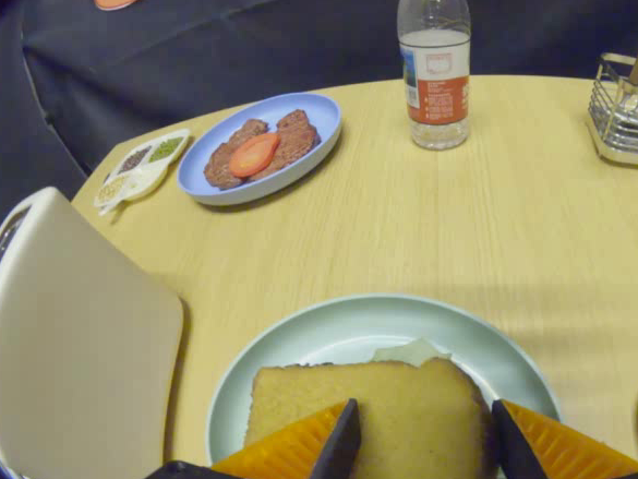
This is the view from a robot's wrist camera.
The estimated depth of the table at x=551, y=237 from the camera is 22.9 centimeters.
The estimated depth of the blue plate at x=311, y=157 from the camera is 34.3 centimeters.
The estimated depth of the pale green plate at x=377, y=319 from the camera is 21.0 centimeters.
